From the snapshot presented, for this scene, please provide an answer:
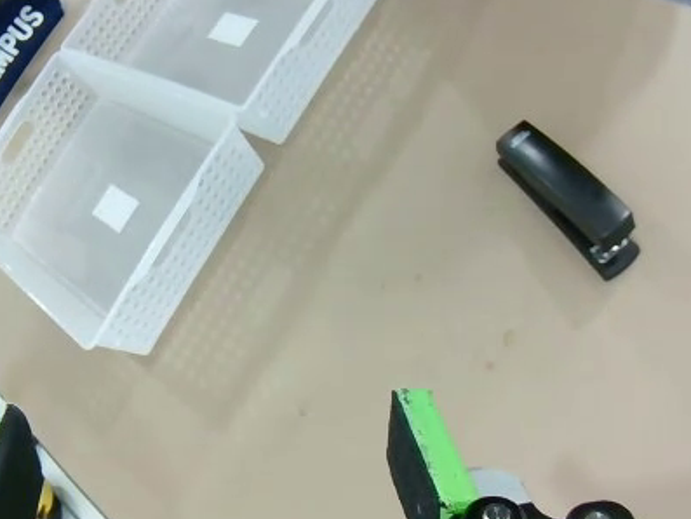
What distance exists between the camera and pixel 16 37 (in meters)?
0.728

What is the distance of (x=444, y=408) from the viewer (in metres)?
0.409

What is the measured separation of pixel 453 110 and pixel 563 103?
8.7cm

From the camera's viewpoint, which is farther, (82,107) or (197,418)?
(82,107)

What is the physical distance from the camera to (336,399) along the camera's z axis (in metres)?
0.438

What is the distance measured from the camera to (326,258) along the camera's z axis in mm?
481

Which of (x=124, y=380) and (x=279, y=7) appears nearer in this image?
(x=124, y=380)

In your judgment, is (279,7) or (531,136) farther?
(279,7)

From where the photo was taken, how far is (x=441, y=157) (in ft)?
1.560

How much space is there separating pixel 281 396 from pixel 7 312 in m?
0.339

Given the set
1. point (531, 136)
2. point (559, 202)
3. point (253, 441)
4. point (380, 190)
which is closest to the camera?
point (559, 202)

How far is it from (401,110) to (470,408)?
24.2 centimetres

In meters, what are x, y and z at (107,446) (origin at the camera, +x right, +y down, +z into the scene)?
(-0.199, 0.159, 0.492)

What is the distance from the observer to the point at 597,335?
390 mm

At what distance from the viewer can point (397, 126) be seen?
49.9 cm

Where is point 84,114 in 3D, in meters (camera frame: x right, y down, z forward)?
(-0.286, -0.163, 0.646)

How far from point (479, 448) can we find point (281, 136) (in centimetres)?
29.8

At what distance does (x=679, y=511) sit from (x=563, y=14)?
1.257ft

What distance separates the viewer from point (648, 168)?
0.413m

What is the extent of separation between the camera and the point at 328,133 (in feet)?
1.710

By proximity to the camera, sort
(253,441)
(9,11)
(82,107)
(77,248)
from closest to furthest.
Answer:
(253,441) < (77,248) < (82,107) < (9,11)

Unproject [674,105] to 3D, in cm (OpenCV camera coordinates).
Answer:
(24.7, -11.3, 42.0)

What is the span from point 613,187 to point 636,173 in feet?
0.066
